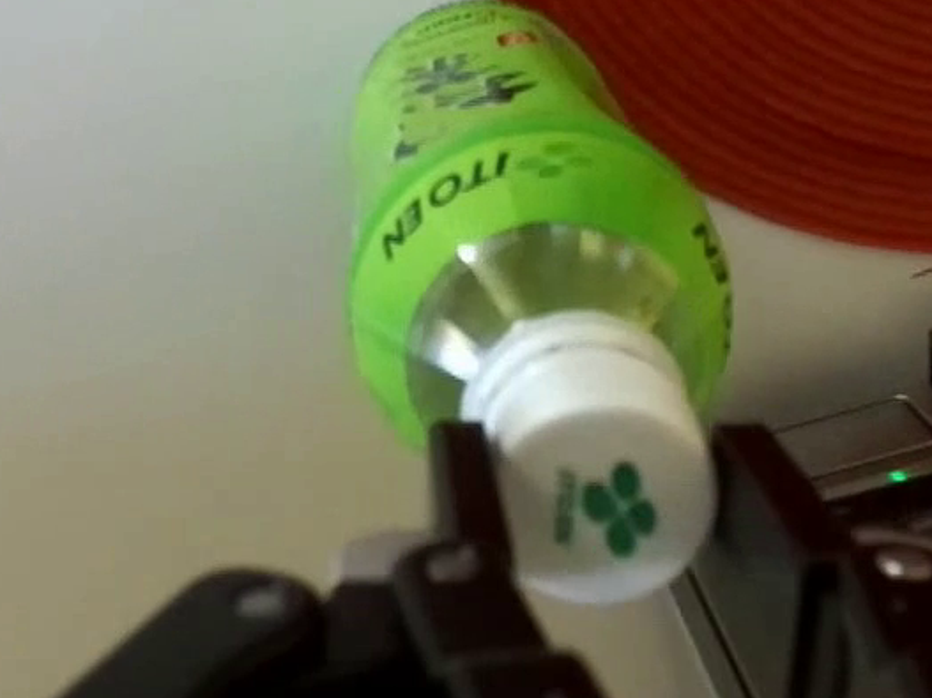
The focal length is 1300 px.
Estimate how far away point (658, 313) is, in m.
0.192
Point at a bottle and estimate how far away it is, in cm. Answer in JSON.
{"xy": [538, 285], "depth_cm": 19.0}
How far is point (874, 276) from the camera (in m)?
0.383
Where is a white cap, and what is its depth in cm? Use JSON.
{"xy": [577, 403], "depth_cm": 16.2}
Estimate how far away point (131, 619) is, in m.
0.429
